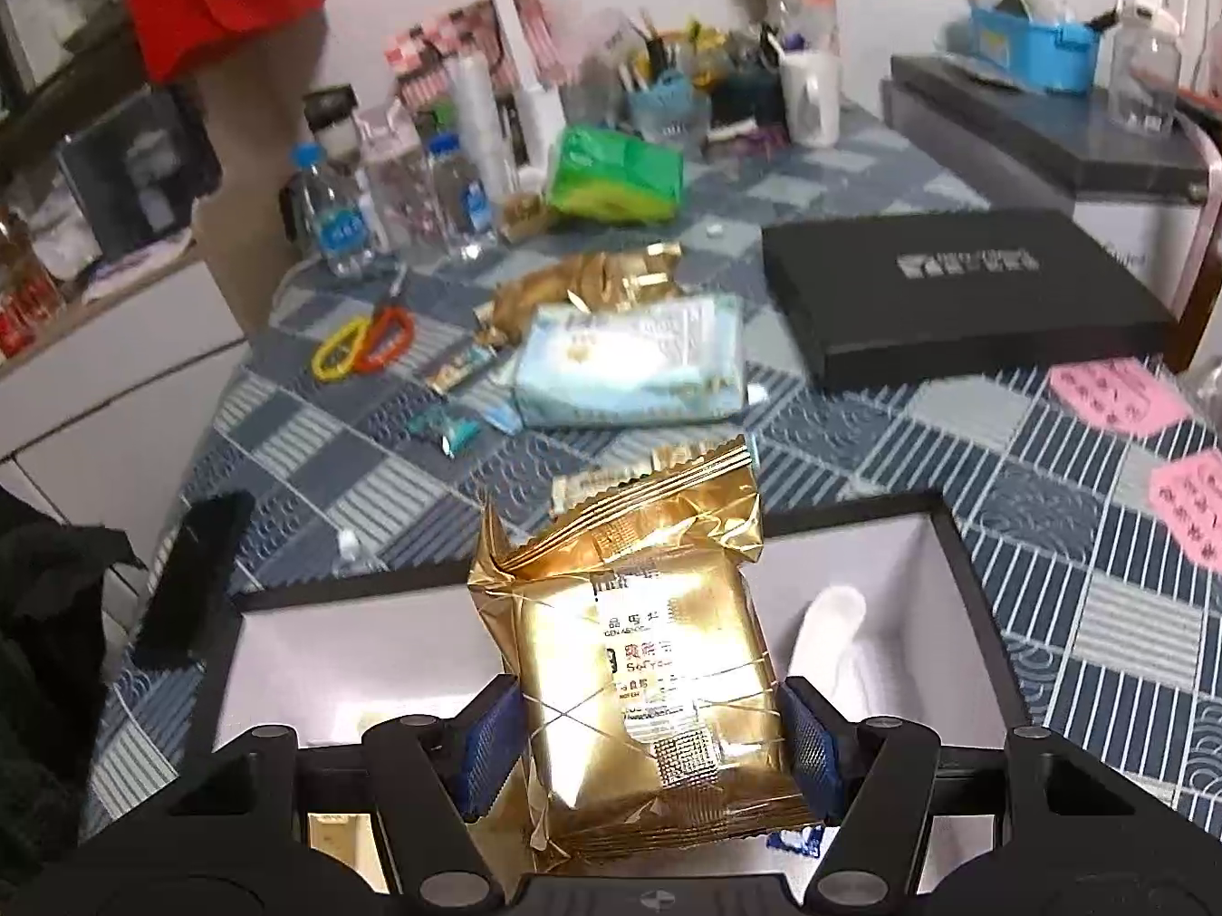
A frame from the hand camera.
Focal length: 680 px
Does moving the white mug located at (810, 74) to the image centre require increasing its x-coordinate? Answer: no
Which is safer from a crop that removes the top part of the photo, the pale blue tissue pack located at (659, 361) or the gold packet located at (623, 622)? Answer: the gold packet
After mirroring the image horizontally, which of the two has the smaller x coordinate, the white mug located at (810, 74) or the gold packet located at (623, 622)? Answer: the white mug
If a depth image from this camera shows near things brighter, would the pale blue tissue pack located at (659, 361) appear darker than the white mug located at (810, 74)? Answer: no
